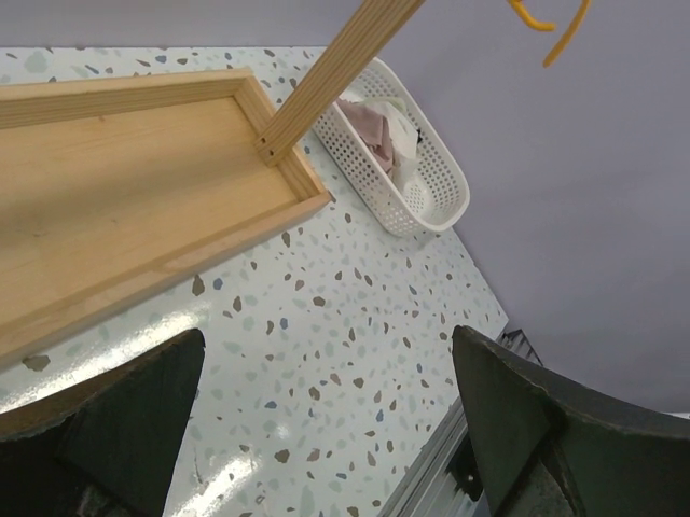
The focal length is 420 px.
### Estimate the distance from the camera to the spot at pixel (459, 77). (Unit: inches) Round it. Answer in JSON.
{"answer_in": 31}

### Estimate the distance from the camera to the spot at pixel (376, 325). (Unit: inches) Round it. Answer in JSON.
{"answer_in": 26}

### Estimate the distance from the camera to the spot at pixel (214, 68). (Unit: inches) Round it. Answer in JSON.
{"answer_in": 26}

